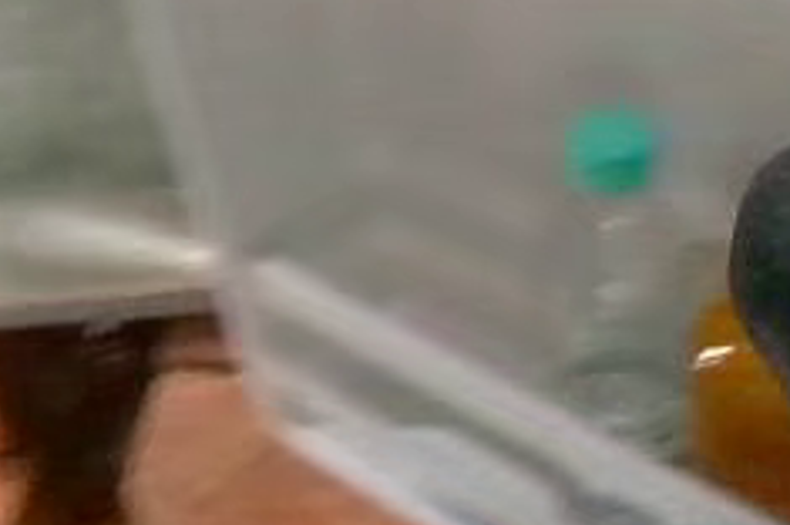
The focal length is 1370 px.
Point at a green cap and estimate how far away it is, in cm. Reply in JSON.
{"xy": [613, 149], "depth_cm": 46.0}
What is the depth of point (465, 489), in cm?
60.4
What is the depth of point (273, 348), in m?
0.640
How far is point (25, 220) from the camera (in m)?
0.895
